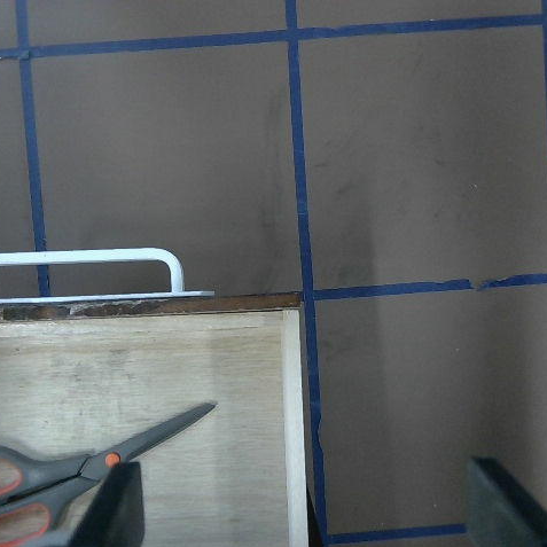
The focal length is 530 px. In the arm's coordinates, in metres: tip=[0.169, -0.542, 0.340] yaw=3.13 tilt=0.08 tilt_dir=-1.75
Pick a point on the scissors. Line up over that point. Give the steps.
Scissors: at (62, 481)
Where the gripper would land: (273, 351)
Error right in the picture ≈ -0.152 m
Error up in the picture ≈ -0.089 m
Picture right, in the arm's axes = (cos(yaw), sin(yaw)) = (cos(3.13), sin(3.13)) = (-1.000, 0.012)
Picture up, in the arm's axes = (-sin(yaw), cos(yaw)) = (-0.012, -1.000)
Move = error right × picture right + error up × picture up = -0.152 × (-1.000, 0.012) + (-0.089) × (-0.012, -1.000) = (0.153, 0.087) m
New position = tip + move = (0.169, -0.542) + (0.153, 0.087) = (0.322, -0.455) m
Length of the move = √(0.153² + 0.087²) = 0.176 m
Lined up to begin with (within 0.02 m)? 0.176 ≥ 0.02, so no
